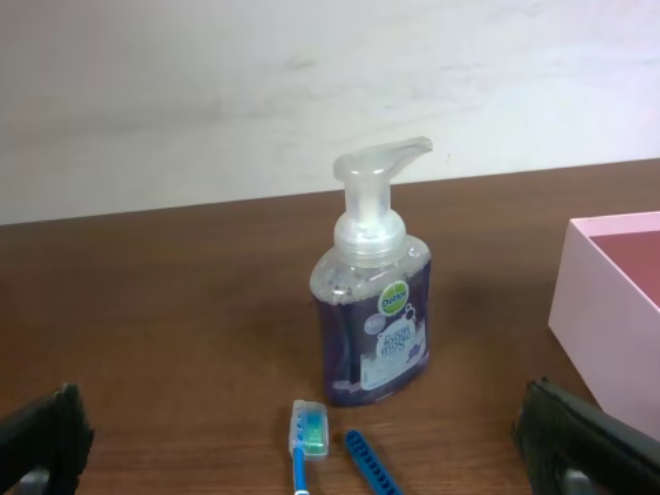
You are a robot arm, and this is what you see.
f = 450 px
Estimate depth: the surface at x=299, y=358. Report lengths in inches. 13.8 inches.
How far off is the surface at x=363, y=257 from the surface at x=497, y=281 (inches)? 8.2 inches.
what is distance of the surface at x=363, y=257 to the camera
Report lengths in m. 0.254 metres.
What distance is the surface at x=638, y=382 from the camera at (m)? 0.255 metres.
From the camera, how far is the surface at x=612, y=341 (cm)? 27.9 centimetres.
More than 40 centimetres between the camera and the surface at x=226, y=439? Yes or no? No.
